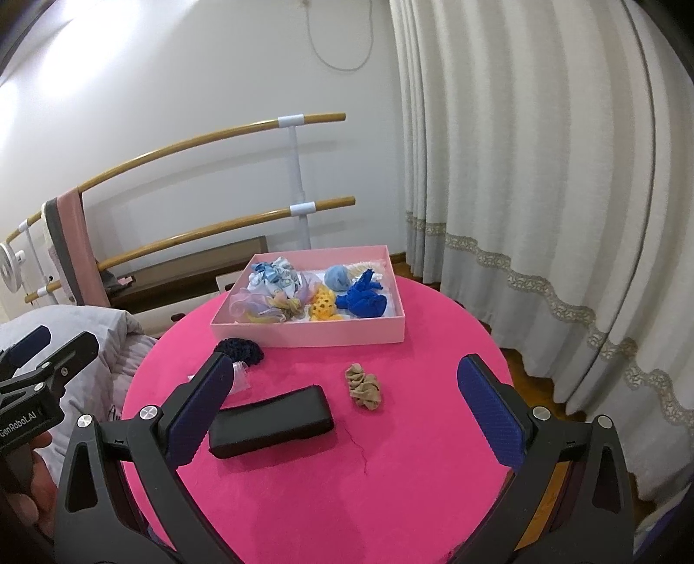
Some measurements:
- depth of the spot at (200,262): 4.7 ft.
- the pink box at (303,334) distance from viewpoint: 1.2 ft.
- depth of the pink table at (390,498): 0.6 ft.
